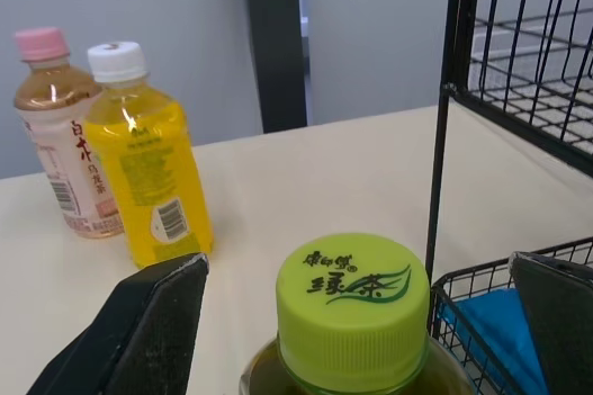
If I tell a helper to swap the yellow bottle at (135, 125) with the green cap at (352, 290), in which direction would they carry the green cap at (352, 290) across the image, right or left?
left
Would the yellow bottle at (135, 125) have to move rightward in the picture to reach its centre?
yes
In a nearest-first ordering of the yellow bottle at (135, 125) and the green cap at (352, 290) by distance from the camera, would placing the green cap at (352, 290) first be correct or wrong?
correct
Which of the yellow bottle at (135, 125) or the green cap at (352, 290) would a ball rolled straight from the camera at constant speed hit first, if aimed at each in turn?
the green cap
